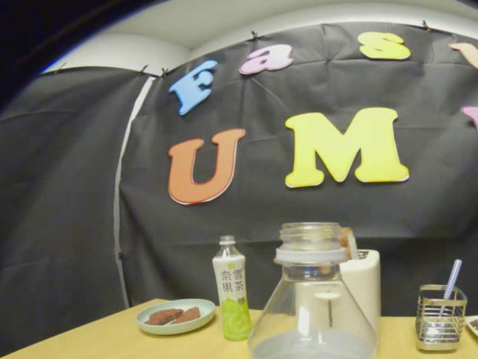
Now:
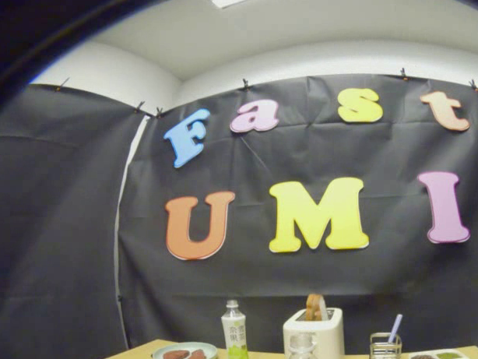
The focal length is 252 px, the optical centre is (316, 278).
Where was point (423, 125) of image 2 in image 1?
[458, 67]
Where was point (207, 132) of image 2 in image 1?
[214, 79]
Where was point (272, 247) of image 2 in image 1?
[289, 181]
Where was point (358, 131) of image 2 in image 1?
[385, 66]
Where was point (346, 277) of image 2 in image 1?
[382, 217]
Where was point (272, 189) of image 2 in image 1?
[288, 121]
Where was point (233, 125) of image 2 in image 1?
[242, 69]
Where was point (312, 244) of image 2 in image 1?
[338, 176]
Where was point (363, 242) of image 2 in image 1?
[402, 175]
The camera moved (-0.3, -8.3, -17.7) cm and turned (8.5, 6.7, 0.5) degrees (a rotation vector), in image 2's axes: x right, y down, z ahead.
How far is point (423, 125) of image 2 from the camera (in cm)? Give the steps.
Same point in image 1: (458, 67)
Lens distortion: too large to triangulate
Depth by eye ≈ 74.6 cm
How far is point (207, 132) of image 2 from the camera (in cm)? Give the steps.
Same point in image 1: (214, 79)
Lens distortion: too large to triangulate
Depth by eye ≈ 89.2 cm
